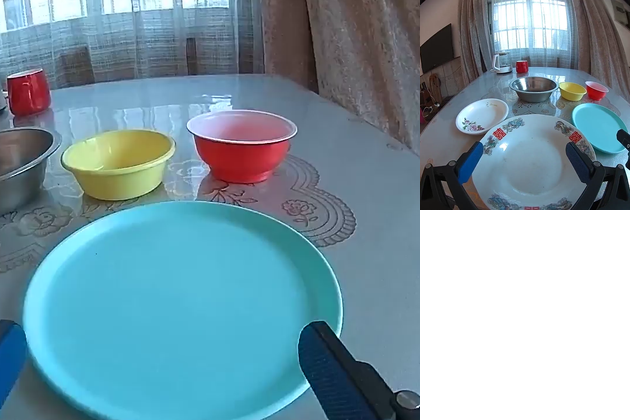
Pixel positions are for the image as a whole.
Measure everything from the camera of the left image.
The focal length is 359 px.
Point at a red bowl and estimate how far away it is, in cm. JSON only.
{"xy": [243, 151], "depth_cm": 32.6}
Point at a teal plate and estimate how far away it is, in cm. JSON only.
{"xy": [181, 314], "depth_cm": 22.1}
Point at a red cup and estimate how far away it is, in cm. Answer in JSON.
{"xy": [28, 91], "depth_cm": 65.2}
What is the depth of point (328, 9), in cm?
78.5
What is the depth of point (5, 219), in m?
0.34
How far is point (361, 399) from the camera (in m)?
0.07
